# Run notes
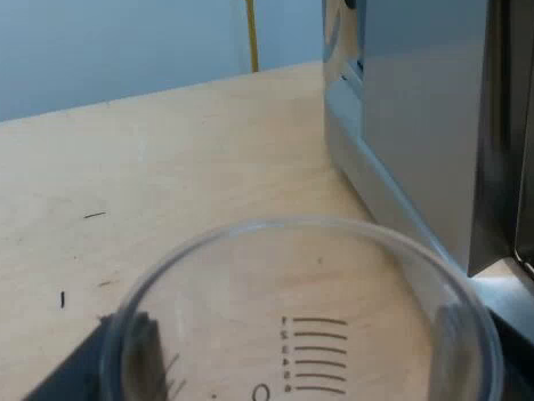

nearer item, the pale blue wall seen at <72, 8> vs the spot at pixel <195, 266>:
the spot at pixel <195, 266>
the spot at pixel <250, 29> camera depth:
104 centimeters
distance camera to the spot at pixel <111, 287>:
36 centimeters
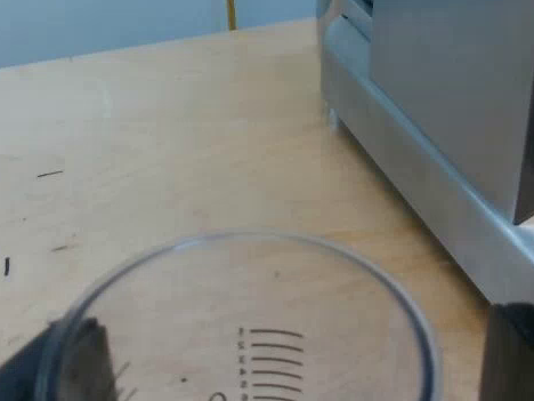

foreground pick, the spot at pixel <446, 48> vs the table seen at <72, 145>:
the spot at pixel <446, 48>
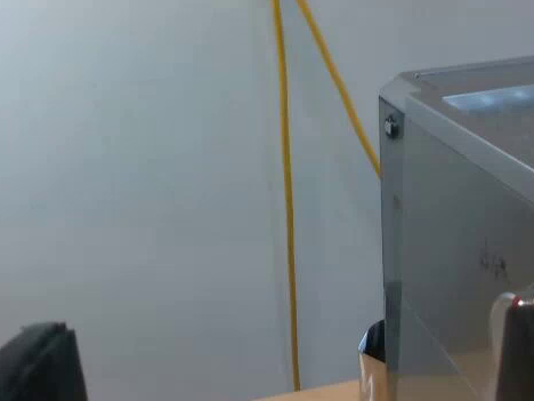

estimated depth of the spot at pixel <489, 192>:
26 centimeters
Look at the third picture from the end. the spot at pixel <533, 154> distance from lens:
25 centimeters
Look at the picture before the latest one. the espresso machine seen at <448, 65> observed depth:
24 centimeters
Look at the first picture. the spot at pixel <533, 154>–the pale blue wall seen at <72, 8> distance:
84 centimeters
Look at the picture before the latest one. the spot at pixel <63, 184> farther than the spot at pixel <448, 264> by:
6 centimeters
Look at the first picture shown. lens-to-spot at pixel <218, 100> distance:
51 centimeters
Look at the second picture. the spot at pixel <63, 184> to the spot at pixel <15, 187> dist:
2 centimeters
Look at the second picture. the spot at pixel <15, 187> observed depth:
34 centimeters
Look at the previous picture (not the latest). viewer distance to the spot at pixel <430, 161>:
26 centimeters
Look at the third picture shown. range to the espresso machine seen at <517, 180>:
24 centimeters
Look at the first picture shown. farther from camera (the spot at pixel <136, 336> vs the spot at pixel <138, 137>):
the spot at pixel <138, 137>
